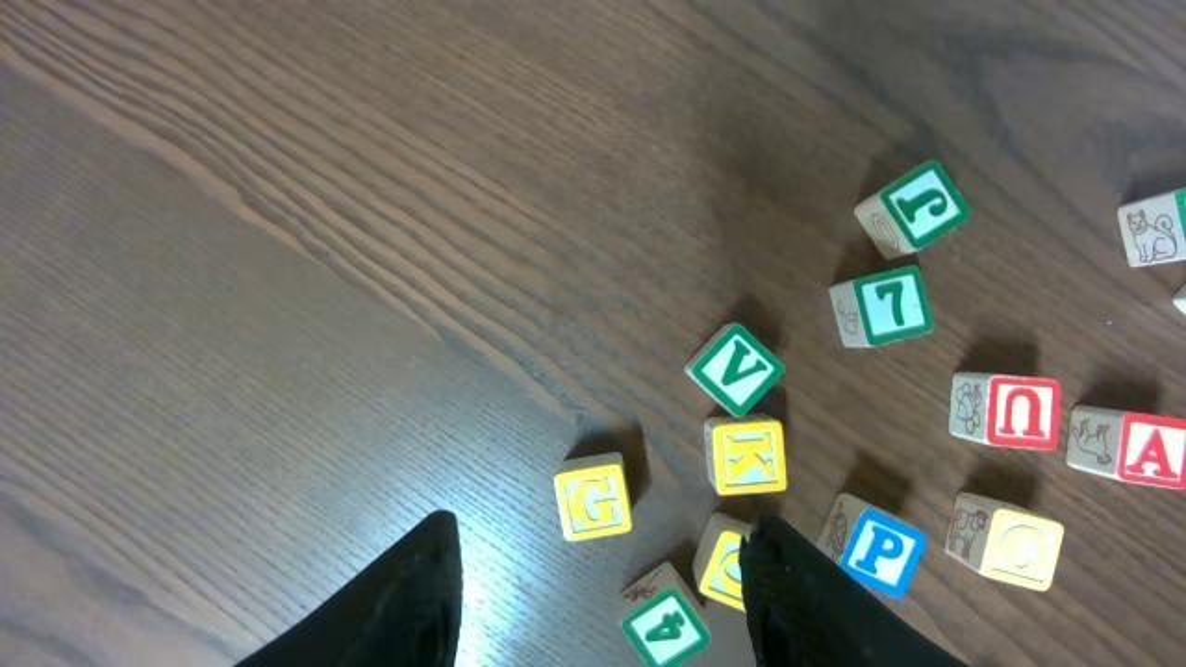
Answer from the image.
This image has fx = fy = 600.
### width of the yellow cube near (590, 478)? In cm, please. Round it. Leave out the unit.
3

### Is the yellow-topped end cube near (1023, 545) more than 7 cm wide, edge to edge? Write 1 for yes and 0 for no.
0

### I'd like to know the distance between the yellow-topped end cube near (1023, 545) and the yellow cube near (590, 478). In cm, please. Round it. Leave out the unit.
19

